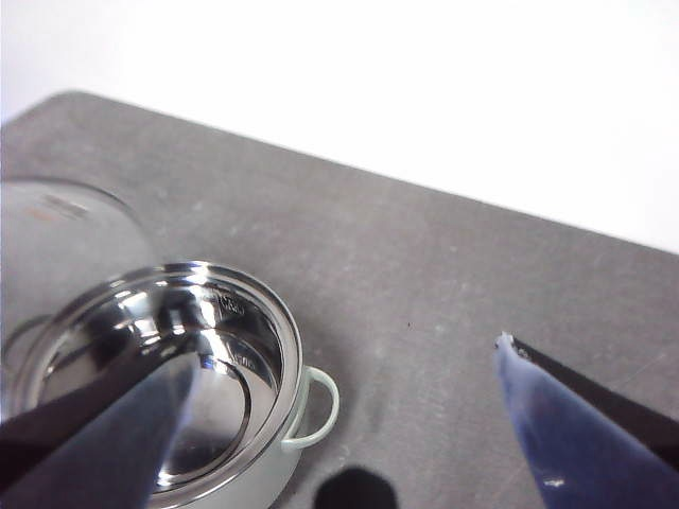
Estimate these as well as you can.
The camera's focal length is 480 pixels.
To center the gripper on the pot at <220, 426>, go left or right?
Left.

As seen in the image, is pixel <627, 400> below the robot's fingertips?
Yes.

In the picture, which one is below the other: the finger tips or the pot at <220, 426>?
The pot at <220, 426>.

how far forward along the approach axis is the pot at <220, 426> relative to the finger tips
~27.0 centimeters.

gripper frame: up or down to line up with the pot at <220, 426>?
Down.

